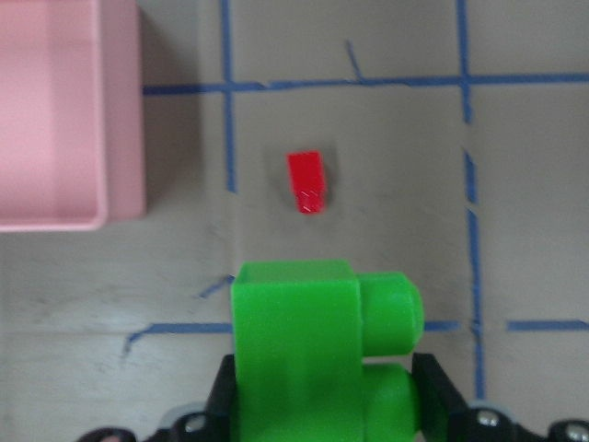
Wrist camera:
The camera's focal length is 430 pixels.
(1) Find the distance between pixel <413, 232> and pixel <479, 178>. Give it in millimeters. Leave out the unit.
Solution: 85
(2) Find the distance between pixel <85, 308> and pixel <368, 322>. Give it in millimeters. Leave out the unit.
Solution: 391
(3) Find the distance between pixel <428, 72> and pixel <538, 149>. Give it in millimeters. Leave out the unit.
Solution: 133
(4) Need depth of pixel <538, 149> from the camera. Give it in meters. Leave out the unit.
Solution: 0.419
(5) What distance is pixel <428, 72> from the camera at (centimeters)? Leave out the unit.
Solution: 42.3
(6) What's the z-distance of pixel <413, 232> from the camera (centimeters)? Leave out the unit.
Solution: 42.3
